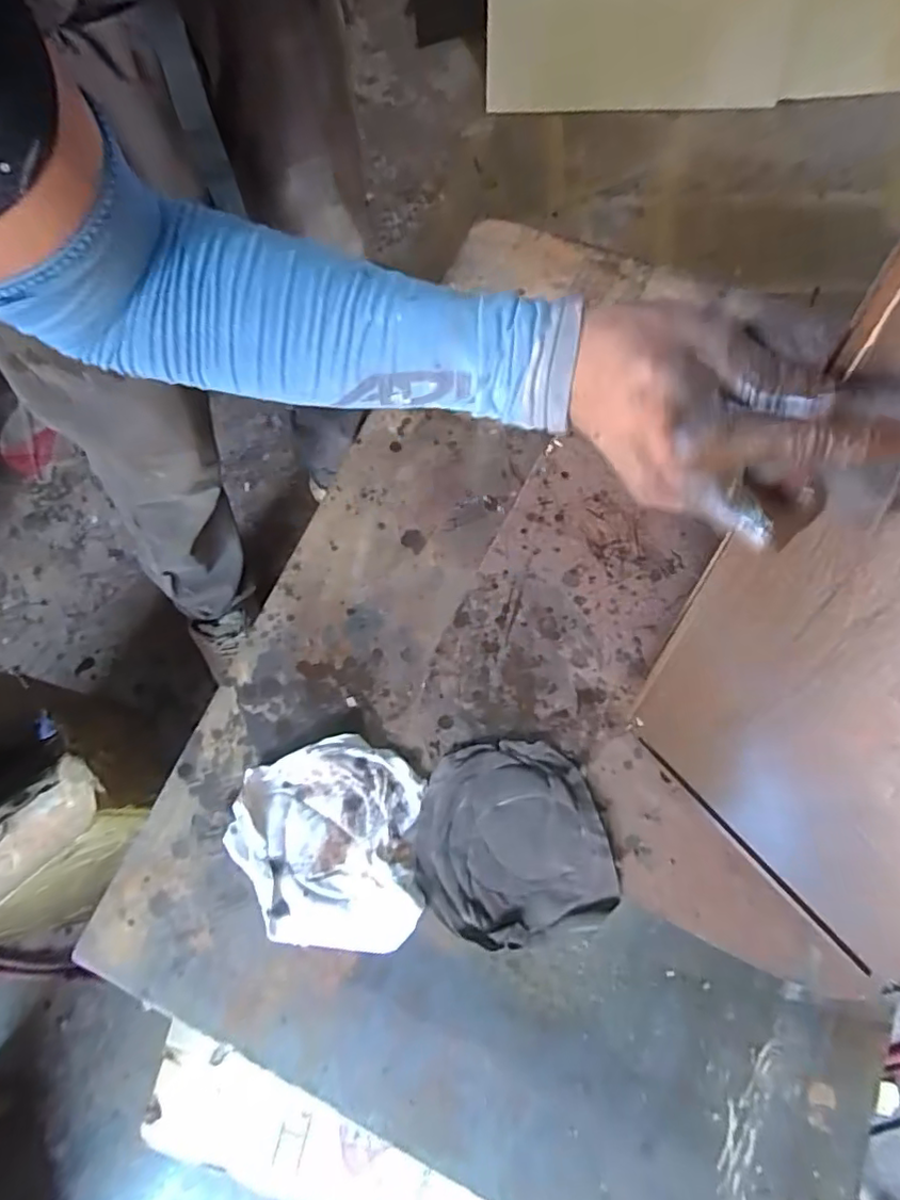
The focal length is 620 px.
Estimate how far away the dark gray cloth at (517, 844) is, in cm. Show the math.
Endpoints: (515, 739), (515, 949)
Real span ≈ 18.2 cm
Span in the image = 949 − 739 = 210 px
Depth = focal length × real span ÷ span in the image = 620 × 18.2 ÷ 210 = 53.7 cm
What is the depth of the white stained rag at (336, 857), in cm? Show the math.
Endpoints: (342, 734), (342, 951)
Real span ≈ 19.1 cm
Span in the image = 951 − 734 = 217 px
Depth = focal length × real span ÷ span in the image = 620 × 19.1 ÷ 217 = 54.6 cm
